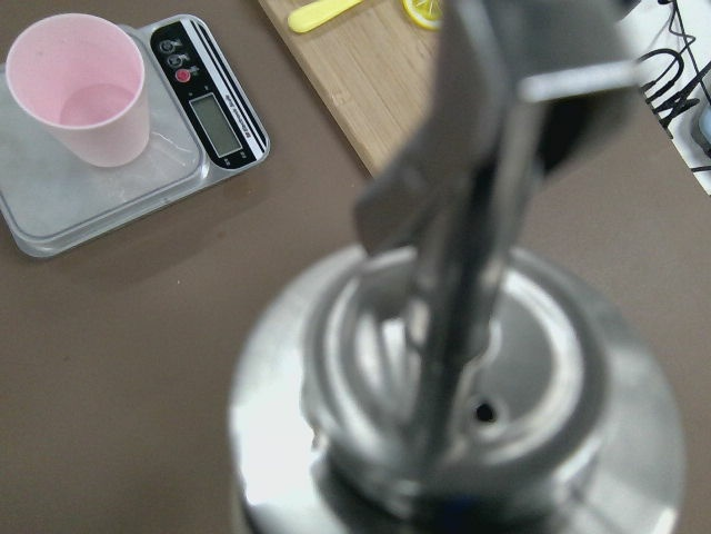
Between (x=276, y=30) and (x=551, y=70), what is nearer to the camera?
(x=551, y=70)

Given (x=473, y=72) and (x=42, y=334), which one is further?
(x=42, y=334)

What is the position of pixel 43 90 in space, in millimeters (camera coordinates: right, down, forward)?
(-205, -114, 335)

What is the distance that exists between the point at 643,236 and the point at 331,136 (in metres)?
0.315

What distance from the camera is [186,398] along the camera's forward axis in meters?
0.392

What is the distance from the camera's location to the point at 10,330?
0.380 m

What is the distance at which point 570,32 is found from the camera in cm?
7.0

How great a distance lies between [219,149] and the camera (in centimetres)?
41.7

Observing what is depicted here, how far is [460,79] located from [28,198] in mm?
385

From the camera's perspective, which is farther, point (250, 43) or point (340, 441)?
point (250, 43)

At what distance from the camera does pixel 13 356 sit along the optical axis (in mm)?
377

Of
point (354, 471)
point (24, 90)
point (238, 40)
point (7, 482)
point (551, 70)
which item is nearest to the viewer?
point (551, 70)

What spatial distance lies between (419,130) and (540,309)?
0.062 metres

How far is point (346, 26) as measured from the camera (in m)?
0.468

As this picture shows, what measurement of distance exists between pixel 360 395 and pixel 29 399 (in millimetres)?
358

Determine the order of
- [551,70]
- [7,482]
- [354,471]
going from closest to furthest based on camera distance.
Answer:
[551,70]
[354,471]
[7,482]

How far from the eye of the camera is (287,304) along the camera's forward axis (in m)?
0.164

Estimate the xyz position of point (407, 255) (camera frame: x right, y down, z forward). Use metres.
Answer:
(0.012, -0.002, 0.119)

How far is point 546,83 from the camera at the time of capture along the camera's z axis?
0.067m

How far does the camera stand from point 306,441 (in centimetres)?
12.3

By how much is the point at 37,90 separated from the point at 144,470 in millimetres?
270

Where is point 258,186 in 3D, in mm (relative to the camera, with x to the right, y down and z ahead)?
(-84, -68, 439)

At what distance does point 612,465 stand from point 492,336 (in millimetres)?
44
